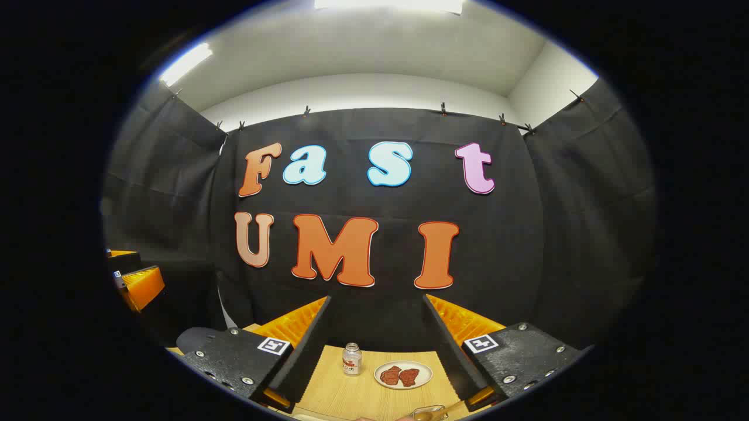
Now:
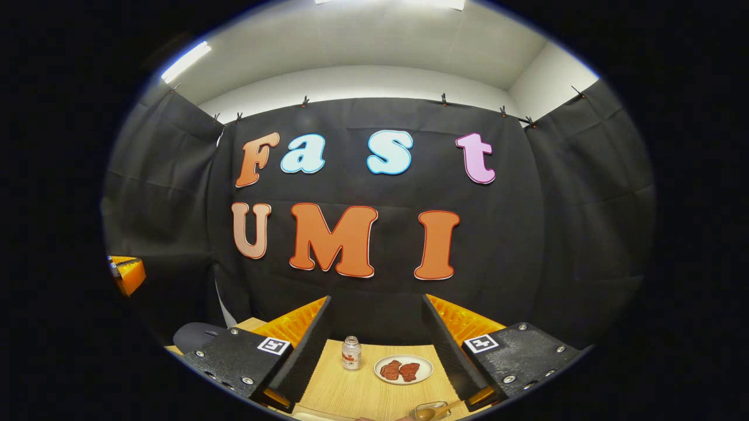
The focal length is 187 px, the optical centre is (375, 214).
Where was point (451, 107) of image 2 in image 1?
[450, 117]
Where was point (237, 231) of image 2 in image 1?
[240, 240]
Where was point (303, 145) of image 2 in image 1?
[305, 156]
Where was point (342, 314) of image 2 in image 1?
[342, 321]
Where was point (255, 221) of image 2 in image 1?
[258, 231]
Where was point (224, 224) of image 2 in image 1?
[227, 233]
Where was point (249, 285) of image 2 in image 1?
[252, 292]
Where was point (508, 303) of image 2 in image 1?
[507, 313]
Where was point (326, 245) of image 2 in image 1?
[327, 256]
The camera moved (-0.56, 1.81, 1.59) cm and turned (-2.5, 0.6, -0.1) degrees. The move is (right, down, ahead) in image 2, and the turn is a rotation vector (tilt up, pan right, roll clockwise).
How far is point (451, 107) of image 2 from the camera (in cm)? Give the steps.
Match in image 1: (450, 117)
Lens distortion: too large to triangulate
Depth by eye ≈ 76.7 cm
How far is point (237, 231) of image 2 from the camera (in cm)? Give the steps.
Match in image 1: (240, 240)
Lens distortion: too large to triangulate
Depth by eye ≈ 74.4 cm
